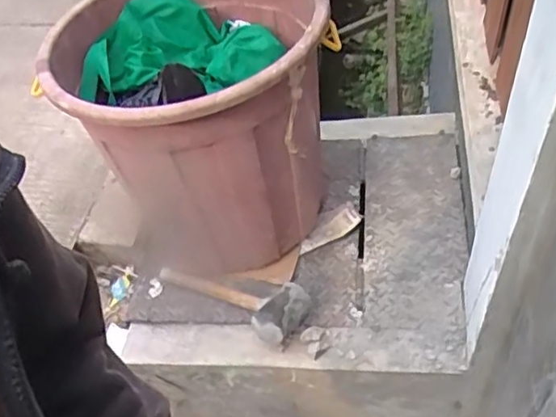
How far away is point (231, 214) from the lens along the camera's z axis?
1059 millimetres

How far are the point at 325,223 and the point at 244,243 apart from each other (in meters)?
0.169

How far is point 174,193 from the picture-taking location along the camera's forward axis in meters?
1.055

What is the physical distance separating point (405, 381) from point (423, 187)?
1.292 feet

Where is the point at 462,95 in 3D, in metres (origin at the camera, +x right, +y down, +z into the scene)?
(0.374, -0.229, 1.256)

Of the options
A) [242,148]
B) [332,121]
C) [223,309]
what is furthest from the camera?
[332,121]

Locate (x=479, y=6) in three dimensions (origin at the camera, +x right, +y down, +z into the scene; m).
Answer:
(0.422, -0.424, 1.289)

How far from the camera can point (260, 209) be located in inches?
40.92

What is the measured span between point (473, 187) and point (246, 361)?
48.2 cm

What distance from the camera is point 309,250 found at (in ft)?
3.941

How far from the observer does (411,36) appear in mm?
1937

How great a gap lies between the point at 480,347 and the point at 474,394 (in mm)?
128

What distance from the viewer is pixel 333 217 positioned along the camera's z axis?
121.1 cm

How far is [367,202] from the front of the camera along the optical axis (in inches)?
50.68

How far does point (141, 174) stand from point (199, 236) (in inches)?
7.33

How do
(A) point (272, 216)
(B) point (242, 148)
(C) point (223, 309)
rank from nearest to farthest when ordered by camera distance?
(B) point (242, 148) < (A) point (272, 216) < (C) point (223, 309)

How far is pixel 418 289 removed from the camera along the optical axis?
3.692ft

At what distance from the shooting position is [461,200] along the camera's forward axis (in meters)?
1.228

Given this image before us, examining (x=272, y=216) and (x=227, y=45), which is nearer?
(x=272, y=216)

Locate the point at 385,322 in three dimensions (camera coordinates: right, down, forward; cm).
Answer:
(18.7, 19.9, 109.9)

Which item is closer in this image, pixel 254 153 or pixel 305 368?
pixel 254 153

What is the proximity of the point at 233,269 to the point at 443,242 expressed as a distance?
0.403 meters

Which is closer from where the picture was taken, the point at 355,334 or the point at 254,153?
the point at 254,153
